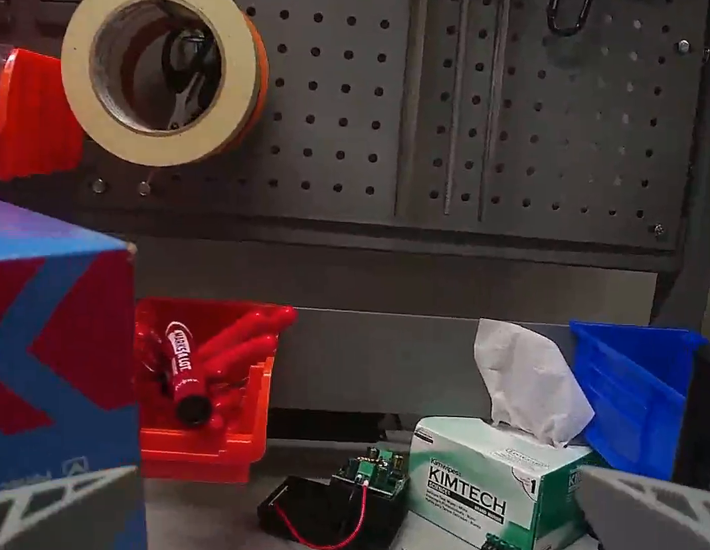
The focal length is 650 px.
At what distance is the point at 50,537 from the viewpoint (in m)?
0.082

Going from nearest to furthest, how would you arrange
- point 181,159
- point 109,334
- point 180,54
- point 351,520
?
point 109,334
point 181,159
point 351,520
point 180,54

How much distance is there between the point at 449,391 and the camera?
51.2 cm

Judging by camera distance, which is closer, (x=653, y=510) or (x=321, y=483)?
(x=653, y=510)

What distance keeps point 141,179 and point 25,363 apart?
1.304 feet

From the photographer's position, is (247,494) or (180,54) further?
(247,494)

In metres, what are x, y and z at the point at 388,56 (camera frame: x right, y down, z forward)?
(0.026, -0.168, 0.495)

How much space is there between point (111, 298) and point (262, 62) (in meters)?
0.318

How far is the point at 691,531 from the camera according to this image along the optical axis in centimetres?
7.6

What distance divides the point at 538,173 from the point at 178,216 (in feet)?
0.946

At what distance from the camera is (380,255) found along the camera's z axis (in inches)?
20.72

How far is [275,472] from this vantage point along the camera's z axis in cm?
55.6

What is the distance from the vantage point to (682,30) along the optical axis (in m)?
0.506

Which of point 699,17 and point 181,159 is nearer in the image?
point 181,159

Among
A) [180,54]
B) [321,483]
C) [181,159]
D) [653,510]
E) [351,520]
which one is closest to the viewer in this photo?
[653,510]

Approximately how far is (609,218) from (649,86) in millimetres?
111

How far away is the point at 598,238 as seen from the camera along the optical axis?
0.528m

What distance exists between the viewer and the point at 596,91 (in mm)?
508

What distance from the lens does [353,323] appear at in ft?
1.633

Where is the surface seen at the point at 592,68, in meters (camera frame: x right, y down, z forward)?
(0.188, -0.165, 0.505)

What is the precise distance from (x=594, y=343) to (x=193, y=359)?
0.947 feet

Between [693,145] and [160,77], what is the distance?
432 mm

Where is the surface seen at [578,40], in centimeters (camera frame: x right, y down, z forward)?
(17.5, -18.6, 49.9)
